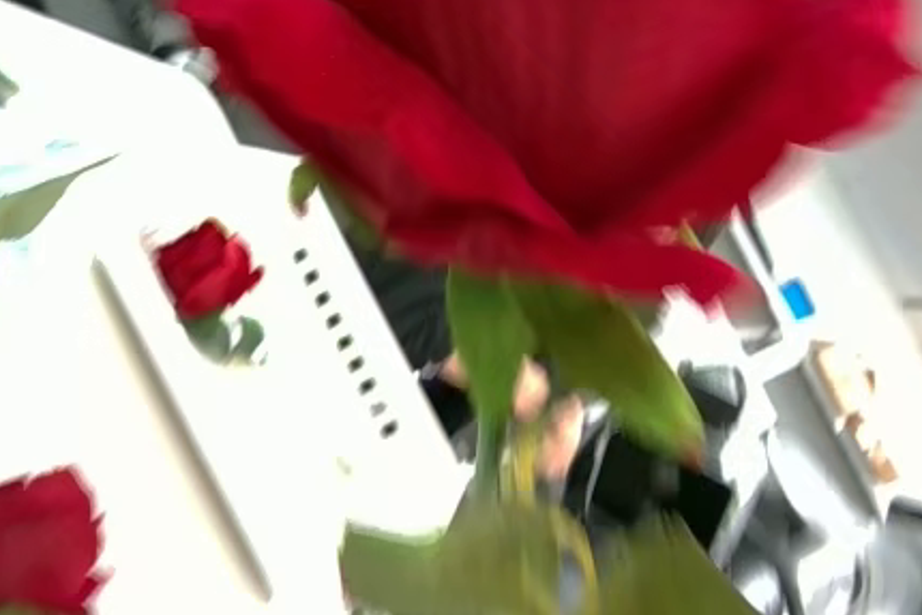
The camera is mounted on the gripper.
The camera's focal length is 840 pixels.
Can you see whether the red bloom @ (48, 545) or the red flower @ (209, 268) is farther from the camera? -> The red flower.
